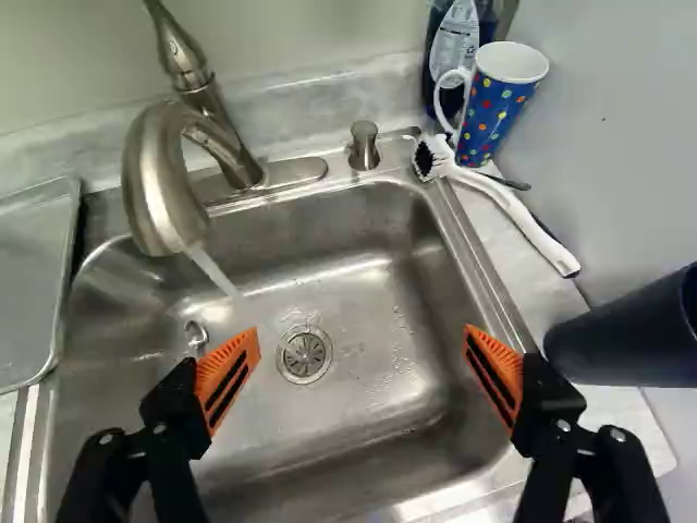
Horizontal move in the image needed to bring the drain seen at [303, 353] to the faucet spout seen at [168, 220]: left.
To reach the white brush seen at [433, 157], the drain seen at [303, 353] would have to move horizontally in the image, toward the right.
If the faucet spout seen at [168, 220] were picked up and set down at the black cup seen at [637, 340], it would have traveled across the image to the right.
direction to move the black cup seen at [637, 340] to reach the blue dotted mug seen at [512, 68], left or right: left
